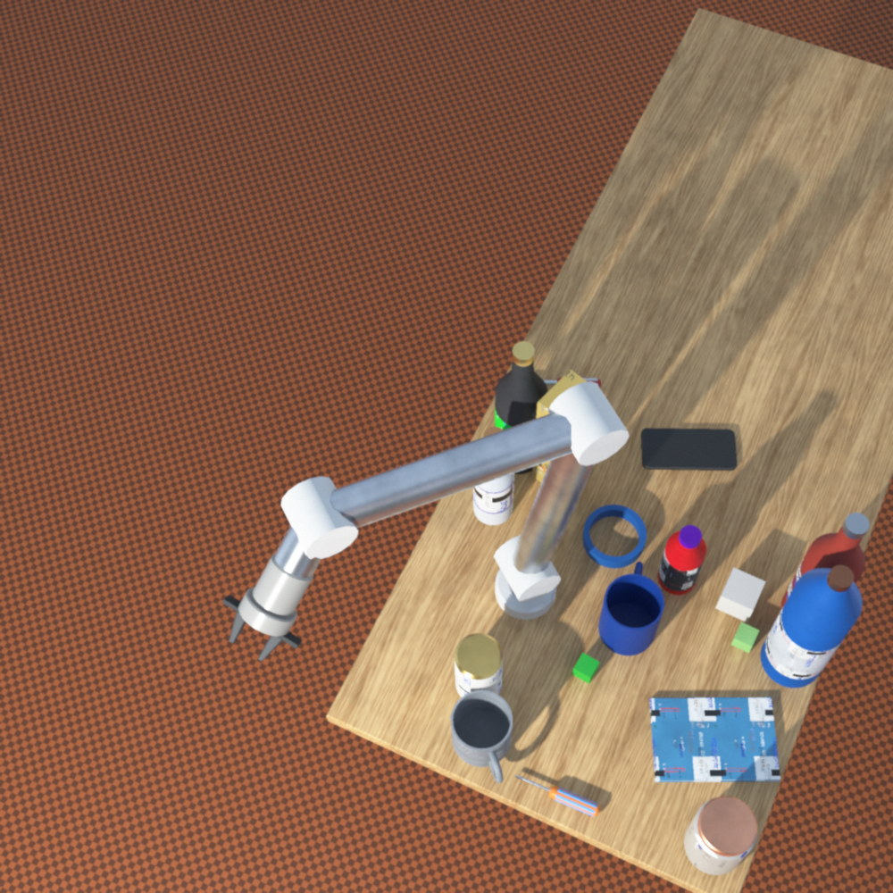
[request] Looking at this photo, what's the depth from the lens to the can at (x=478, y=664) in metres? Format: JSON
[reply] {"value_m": 1.84}
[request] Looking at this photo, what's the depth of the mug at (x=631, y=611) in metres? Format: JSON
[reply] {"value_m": 2.00}
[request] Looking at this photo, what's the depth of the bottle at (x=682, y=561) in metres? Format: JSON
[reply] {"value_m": 1.91}
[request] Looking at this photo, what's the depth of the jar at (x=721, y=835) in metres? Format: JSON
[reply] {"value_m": 1.73}
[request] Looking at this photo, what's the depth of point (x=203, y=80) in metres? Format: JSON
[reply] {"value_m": 3.70}
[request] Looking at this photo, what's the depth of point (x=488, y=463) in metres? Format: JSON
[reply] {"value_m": 1.61}
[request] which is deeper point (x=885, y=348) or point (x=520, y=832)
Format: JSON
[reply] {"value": "point (x=520, y=832)"}
